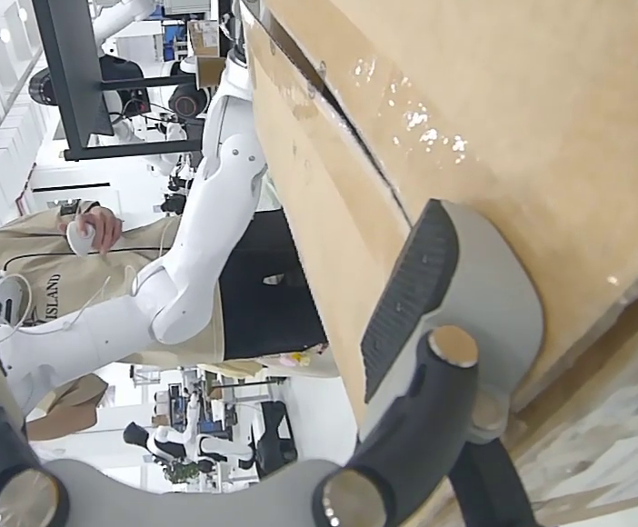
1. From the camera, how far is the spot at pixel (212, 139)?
46.5 cm
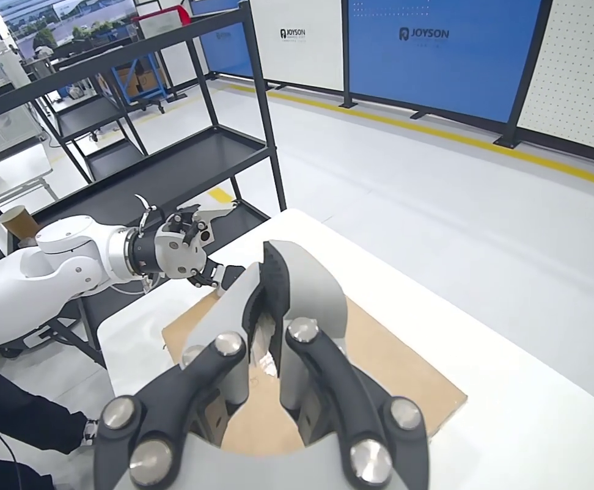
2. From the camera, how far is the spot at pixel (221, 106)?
322.9 cm
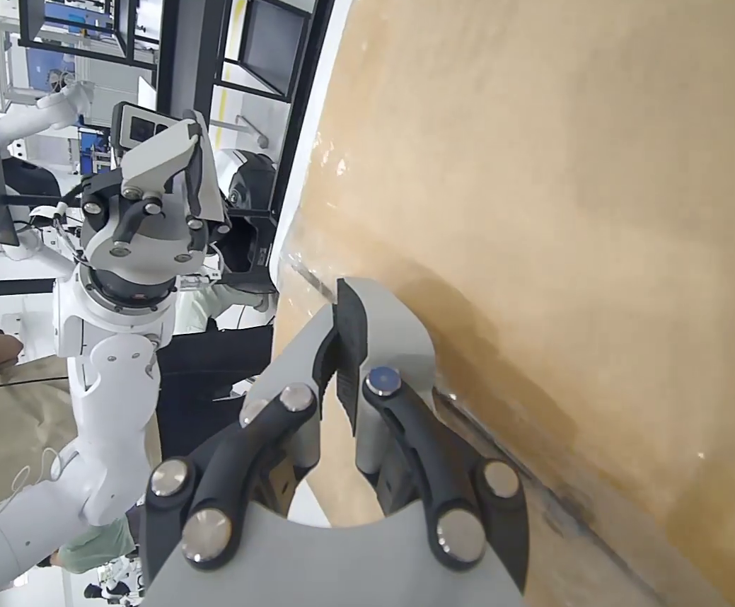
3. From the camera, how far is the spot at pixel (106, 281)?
24.0 cm
